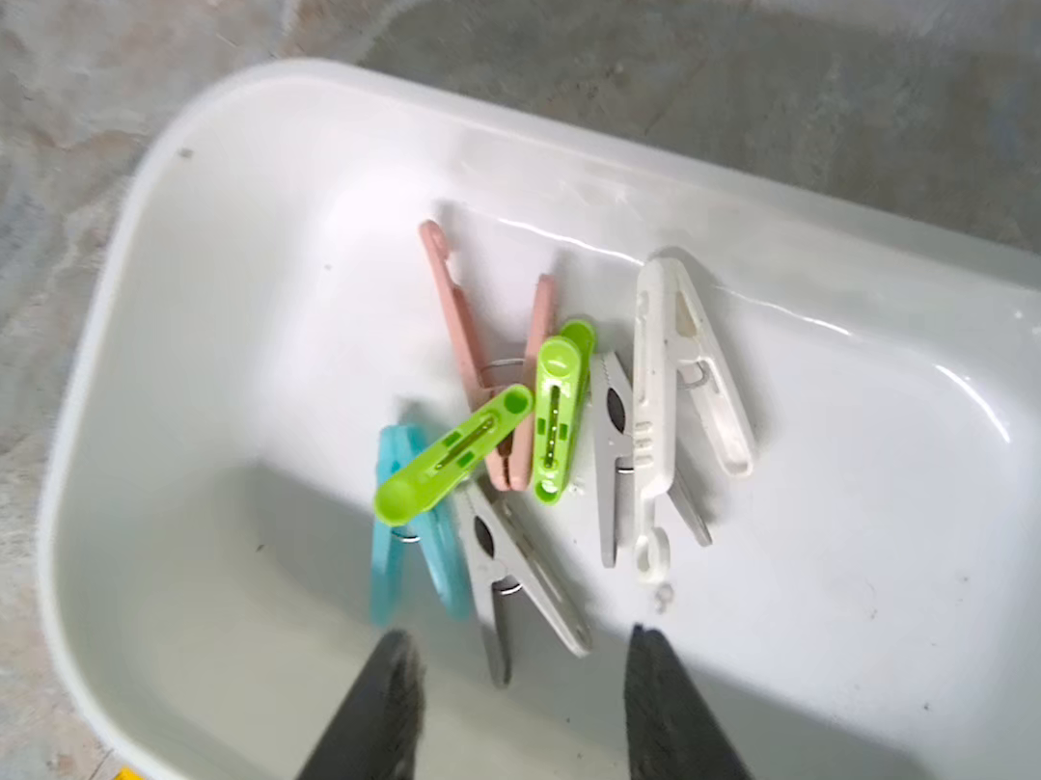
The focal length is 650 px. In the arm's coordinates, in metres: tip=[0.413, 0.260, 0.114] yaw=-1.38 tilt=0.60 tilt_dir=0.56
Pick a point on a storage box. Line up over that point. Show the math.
Storage box: pixel (188, 287)
Going straight down, the gripper lands at: (591, 516)
Offset right in the image ~ -0.108 m
Offset up in the image ~ 0.061 m
Image right, in the arm's axes = (cos(yaw), sin(yaw)) = (cos(-1.38), sin(-1.38)) = (0.190, -0.982)
Image up, in the arm's axes = (-sin(yaw), cos(yaw)) = (0.982, 0.190)
Move = offset right * image right + offset up * image up = -0.108 * (0.190, -0.982) + 0.061 * (0.982, 0.190) = (0.039, 0.118) m
Goal = tip + move = (0.413, 0.260) + (0.039, 0.118) = (0.452, 0.378) m
Length of the move = sqrt(0.039**2 + 0.118**2) = 0.124 m
Lined up to begin with (within 0.02 m)? 0.124 >= 0.02, so no
